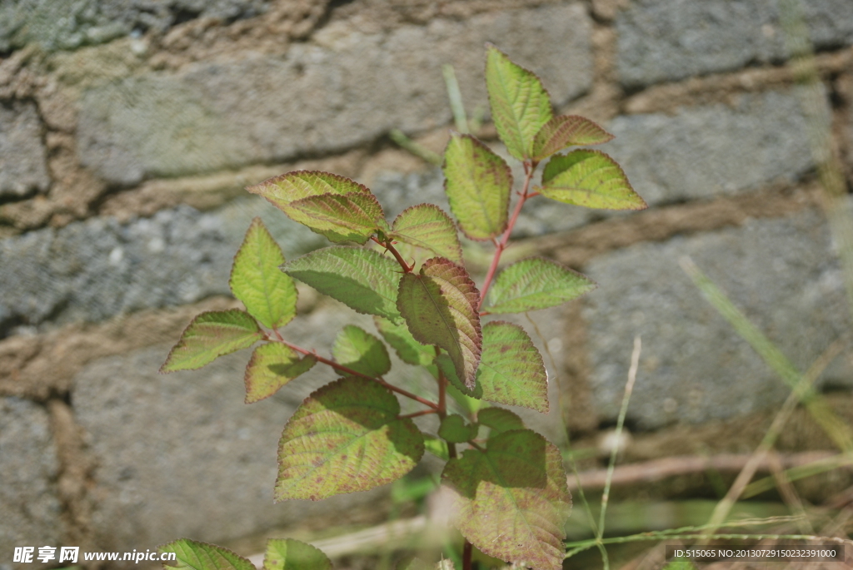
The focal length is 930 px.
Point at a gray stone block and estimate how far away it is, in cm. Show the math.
Pixel: (197, 443)
Edge pixels: (95, 477), (374, 329)
Span in the image = √((374 − 95)² + (477 − 329)²) = 316 px
Real span ≈ 24.0 cm
Distance = focal length × real span / span in the image = 930 × 24.0 / 316 = 70.6 cm
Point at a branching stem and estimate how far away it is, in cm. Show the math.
Pixel: (507, 230)
Edge pixels: (476, 309), (533, 165)
Span in the image = √((533 − 476)² + (309 − 165)²) = 155 px
Real span ≈ 7.3 cm
Distance = focal length × real span / span in the image = 930 × 7.3 / 155 = 43.8 cm
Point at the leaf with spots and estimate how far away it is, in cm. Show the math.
Pixel: (345, 442)
Edge pixels: (278, 469), (407, 418)
Span in the image = √((407 − 278)² + (469 − 418)²) = 139 px
Real span ≈ 6.1 cm
Distance = focal length × real span / span in the image = 930 × 6.1 / 139 = 40.8 cm
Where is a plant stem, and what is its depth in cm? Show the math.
Pixel: (356, 373)
Edge pixels: (268, 339), (436, 407)
Span in the image = √((436 − 268)² + (407 − 339)²) = 181 px
Real span ≈ 8.6 cm
Distance = focal length × real span / span in the image = 930 × 8.6 / 181 = 44.2 cm
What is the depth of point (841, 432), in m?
0.81
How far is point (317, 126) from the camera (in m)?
0.68
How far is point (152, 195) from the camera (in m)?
0.67
